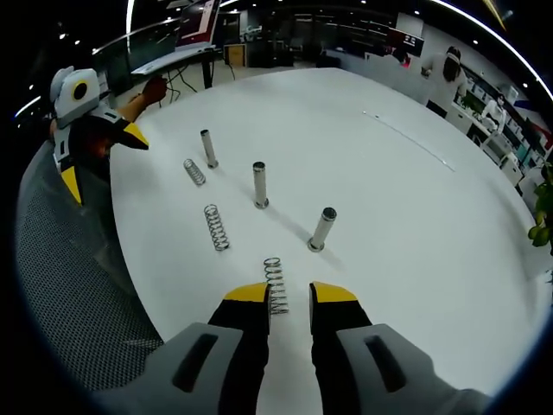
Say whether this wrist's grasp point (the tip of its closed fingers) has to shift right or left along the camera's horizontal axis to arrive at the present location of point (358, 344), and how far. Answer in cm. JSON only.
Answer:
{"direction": "right", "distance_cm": 2.2}

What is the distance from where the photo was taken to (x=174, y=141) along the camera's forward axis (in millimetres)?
298

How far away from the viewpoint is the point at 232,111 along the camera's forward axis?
0.370 meters

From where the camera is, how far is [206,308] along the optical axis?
0.137 metres

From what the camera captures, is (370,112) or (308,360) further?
(370,112)

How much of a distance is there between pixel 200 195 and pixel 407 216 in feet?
0.902

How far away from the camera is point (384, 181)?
24.8cm

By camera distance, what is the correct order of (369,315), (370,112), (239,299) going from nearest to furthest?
(239,299) < (369,315) < (370,112)

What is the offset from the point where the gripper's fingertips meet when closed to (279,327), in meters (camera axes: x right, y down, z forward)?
(-0.007, 0.043, 0.006)

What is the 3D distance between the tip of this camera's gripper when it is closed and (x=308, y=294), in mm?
36

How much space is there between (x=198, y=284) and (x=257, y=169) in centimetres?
12.3

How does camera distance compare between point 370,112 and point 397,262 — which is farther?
point 370,112

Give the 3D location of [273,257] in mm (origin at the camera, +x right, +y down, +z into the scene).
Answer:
(-10, 51, 173)

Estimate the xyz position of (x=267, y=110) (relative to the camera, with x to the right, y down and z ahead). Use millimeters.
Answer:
(-36, -215, 376)

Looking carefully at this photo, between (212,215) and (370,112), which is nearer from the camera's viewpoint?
(212,215)

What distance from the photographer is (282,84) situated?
0.524 metres

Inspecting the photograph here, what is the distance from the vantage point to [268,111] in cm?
37.1

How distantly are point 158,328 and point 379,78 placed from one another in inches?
55.86

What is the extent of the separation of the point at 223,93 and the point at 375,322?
2.035 ft

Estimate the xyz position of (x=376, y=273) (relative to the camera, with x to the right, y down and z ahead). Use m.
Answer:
(0.095, 0.070, 0.162)

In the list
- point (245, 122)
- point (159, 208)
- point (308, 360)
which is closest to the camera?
point (308, 360)

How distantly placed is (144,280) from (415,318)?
0.292 meters

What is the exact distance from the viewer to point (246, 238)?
0.184 m

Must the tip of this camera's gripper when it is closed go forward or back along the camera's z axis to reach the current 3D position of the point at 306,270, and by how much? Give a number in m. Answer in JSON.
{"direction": "forward", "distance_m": 0.040}

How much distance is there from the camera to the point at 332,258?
0.173 metres

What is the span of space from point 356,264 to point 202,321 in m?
0.159

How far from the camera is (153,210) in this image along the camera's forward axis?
20.0 centimetres
